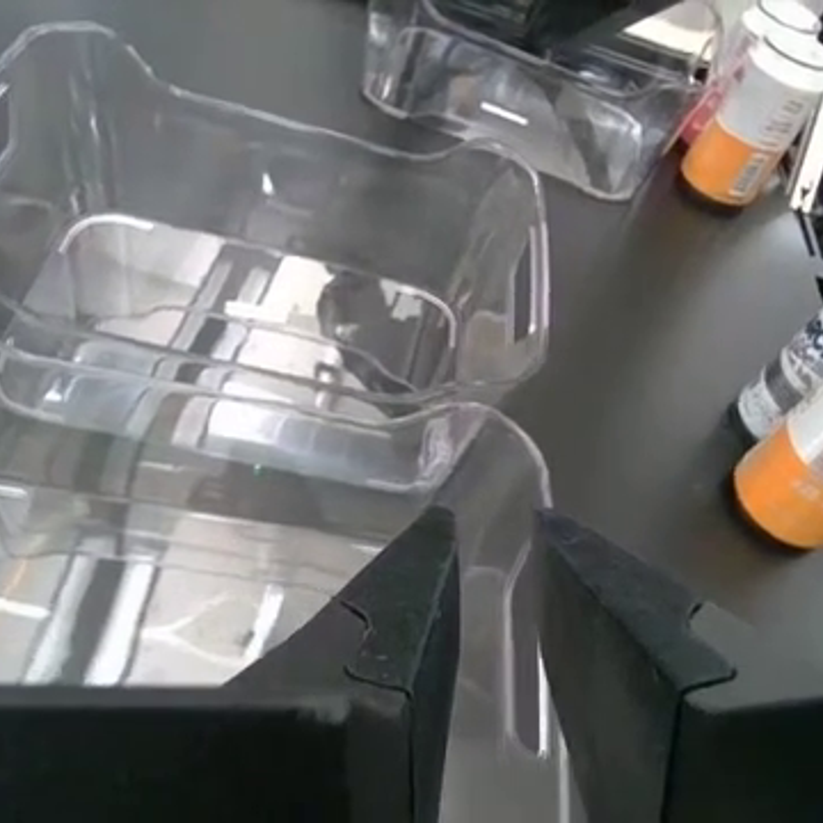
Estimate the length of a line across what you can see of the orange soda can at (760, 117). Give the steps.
Physical size ~ 6.2 cm
Edges: (726, 96), (793, 139)
Apparent size = sqrt((793 - 726)**2 + (139 - 96)**2) = 80 px
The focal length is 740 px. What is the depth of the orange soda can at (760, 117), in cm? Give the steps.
Depth = focal length * physical size / apparent size = 740 * 6.2 / 80 = 57.4 cm
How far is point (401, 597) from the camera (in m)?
0.075
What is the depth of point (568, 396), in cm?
43.8
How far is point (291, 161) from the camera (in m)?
0.489
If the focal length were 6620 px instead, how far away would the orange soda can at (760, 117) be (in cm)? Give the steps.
Depth = focal length * physical size / apparent size = 6620 * 6.2 / 80 = 513.0 cm
